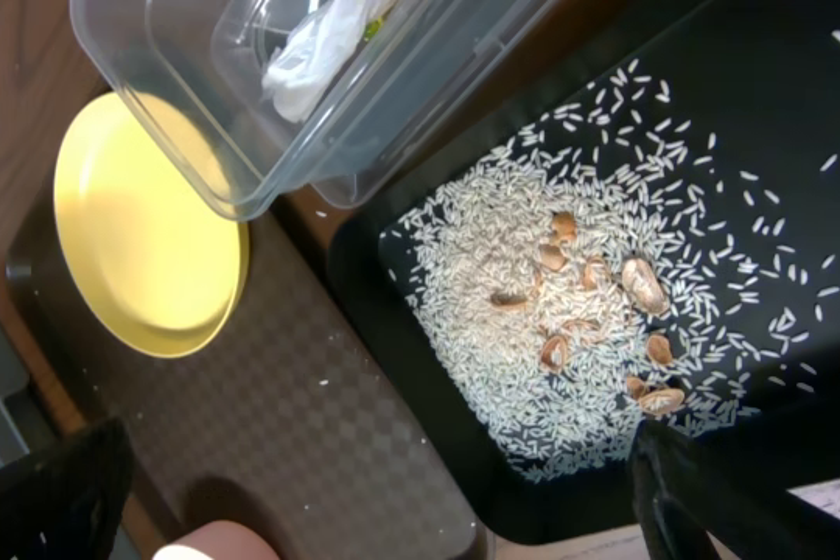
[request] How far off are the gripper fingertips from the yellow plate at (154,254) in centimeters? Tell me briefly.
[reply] 32.6 cm, roughly.
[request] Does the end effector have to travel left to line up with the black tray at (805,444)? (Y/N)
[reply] N
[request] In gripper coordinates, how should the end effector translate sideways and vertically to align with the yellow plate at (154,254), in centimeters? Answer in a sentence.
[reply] The gripper should go 16.4 cm left and 6.8 cm down.
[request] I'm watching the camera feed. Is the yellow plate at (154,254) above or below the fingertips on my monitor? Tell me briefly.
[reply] In the image, the yellow plate at (154,254) is above the fingertips.
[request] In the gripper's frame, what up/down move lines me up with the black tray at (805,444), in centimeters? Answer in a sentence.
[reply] The up/down offset of the black tray at (805,444) from the tool axis, in the gripper's frame, is 7.8 cm down.
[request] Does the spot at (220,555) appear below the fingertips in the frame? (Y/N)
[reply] Y.
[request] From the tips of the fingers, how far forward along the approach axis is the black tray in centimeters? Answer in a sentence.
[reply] The black tray is 9.0 cm ahead.
